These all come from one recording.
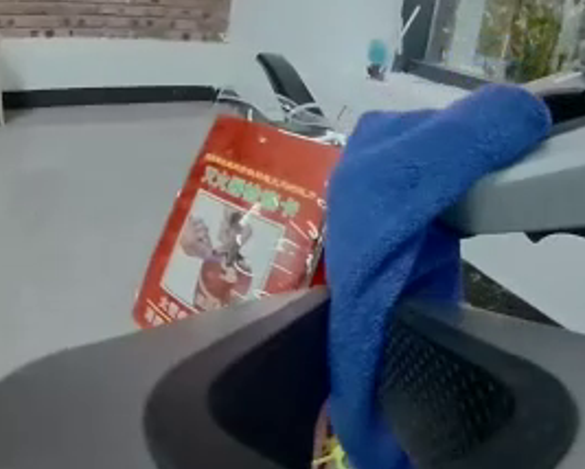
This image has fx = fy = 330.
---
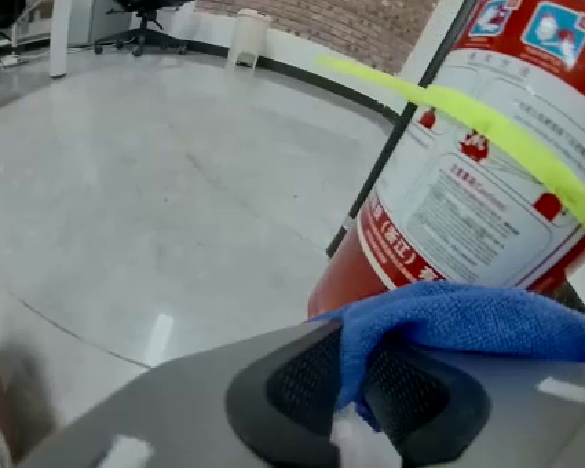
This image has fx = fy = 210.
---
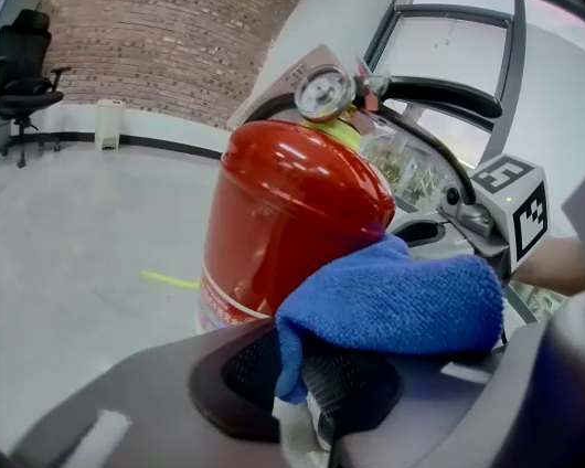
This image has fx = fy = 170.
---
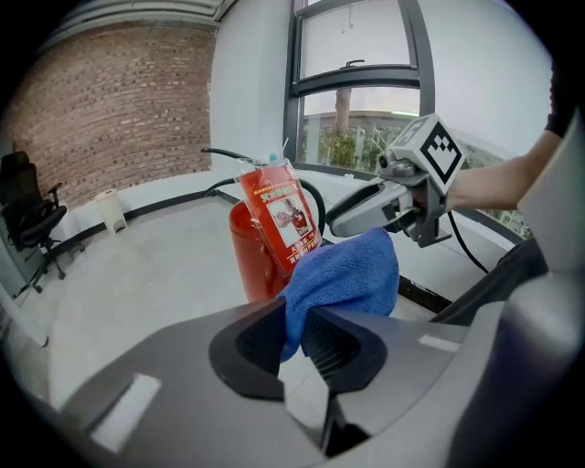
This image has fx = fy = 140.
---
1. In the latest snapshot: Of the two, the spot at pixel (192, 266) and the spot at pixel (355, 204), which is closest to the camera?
spot at pixel (355, 204)
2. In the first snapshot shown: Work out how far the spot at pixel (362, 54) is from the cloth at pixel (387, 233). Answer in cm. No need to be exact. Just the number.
98
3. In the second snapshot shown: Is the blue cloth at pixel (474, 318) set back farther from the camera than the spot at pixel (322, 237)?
no
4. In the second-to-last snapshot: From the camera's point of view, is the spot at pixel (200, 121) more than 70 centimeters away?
yes
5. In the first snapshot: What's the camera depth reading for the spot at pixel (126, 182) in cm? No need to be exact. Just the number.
99
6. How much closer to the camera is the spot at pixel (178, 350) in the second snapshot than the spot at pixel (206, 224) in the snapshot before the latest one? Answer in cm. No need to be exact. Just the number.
50
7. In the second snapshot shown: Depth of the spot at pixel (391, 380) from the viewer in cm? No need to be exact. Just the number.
7
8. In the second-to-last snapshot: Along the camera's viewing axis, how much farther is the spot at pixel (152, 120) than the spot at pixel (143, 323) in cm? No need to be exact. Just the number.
87
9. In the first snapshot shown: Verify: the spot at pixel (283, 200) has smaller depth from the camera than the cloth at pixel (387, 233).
no
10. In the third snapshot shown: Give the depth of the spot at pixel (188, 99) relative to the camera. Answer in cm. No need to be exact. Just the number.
122
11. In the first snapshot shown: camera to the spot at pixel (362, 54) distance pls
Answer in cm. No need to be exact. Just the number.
89
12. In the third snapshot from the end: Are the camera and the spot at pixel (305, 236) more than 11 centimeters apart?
yes
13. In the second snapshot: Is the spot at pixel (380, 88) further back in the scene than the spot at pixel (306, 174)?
yes
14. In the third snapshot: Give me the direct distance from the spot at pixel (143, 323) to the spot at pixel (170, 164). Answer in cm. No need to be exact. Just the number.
127
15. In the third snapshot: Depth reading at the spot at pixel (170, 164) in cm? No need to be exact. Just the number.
107
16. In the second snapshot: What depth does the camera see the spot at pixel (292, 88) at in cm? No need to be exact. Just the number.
107
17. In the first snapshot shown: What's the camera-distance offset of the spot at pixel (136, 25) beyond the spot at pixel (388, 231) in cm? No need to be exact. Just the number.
135
